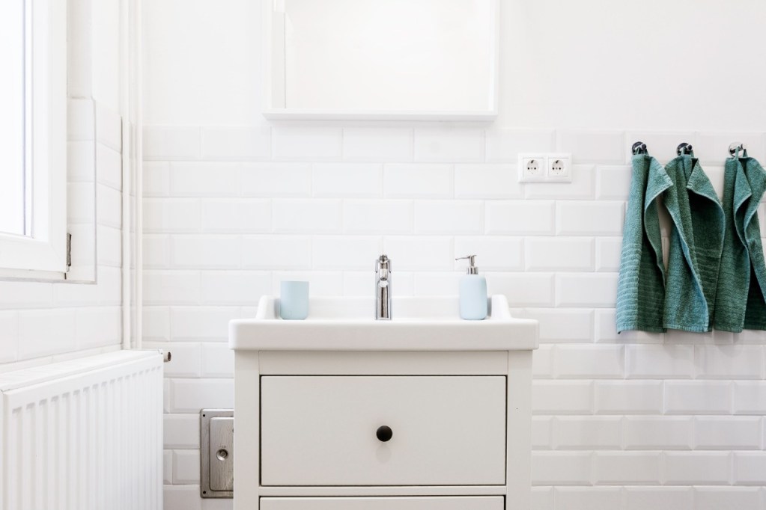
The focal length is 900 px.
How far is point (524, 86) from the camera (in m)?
2.42
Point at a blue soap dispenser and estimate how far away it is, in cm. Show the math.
Position in the image: (472, 292)
Opposite edges: (471, 256), (474, 319)
Apparent size = sqrt((474 - 471)^2 + (319 - 256)^2) = 63 px
Physical size: about 16.1 cm
Depth = focal length * physical size / apparent size = 900 * 16.1 / 63 = 230.0 cm
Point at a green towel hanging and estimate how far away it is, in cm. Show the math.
Position in the image: (692, 247)
Opposite edges: (692, 154), (692, 330)
Apparent size = 330 - 154 = 176 px
Physical size: about 45.8 cm
Depth = focal length * physical size / apparent size = 900 * 45.8 / 176 = 234.2 cm
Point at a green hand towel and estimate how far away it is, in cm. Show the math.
Position in the image: (642, 250)
Opposite edges: (638, 329), (647, 155)
Apparent size = sqrt((647 - 638)^2 + (329 - 155)^2) = 174 px
Physical size: about 45.4 cm
Depth = focal length * physical size / apparent size = 900 * 45.4 / 174 = 234.8 cm
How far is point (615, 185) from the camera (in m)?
2.41
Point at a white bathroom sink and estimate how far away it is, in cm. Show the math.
Position in the image: (383, 334)
Opposite edges: (229, 327), (537, 325)
Apparent size = sqrt((537 - 229)^2 + (327 - 325)^2) = 308 px
Physical size: about 65.5 cm
Depth = focal length * physical size / apparent size = 900 * 65.5 / 308 = 191.4 cm
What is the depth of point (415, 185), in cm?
240.1
